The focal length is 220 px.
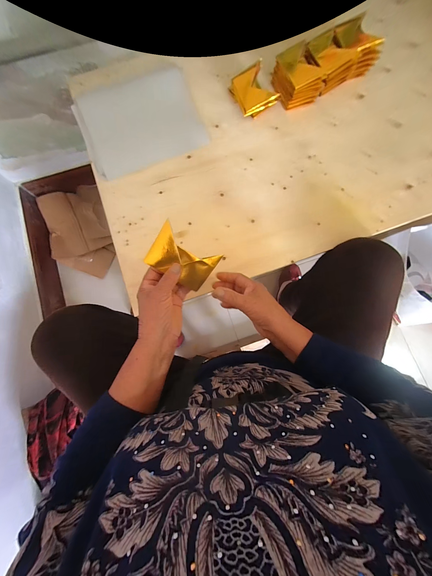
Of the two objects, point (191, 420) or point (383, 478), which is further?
point (191, 420)

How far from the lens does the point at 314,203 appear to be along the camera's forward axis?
48.2 cm

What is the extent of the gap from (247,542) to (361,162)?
0.665 metres

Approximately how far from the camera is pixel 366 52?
491 mm

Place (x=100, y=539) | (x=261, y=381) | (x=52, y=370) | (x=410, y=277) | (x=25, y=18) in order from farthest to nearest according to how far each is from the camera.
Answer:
(x=410, y=277)
(x=25, y=18)
(x=52, y=370)
(x=261, y=381)
(x=100, y=539)

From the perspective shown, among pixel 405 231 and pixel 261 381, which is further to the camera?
pixel 405 231

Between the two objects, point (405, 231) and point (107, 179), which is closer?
point (107, 179)

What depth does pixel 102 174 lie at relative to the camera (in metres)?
0.498

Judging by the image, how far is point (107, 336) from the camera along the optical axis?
455mm

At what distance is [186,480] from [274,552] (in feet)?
0.240

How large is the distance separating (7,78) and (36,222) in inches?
16.86

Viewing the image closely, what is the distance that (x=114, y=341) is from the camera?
45.8 centimetres

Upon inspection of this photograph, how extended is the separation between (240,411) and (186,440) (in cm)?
5.7

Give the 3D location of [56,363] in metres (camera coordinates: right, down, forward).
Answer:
(-0.289, 0.137, 0.395)

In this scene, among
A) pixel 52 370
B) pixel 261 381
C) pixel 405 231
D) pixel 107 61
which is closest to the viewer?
pixel 261 381

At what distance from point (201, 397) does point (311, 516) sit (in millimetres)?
168

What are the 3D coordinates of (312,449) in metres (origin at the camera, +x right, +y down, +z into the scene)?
(0.080, 0.133, 0.180)

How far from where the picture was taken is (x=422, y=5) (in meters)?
0.581

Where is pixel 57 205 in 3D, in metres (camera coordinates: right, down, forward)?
(-0.647, -0.338, 0.887)

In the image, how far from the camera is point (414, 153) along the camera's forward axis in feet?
1.694

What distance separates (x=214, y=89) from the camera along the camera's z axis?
0.541 metres

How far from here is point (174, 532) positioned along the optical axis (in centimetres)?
14.4

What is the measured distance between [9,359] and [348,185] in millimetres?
933
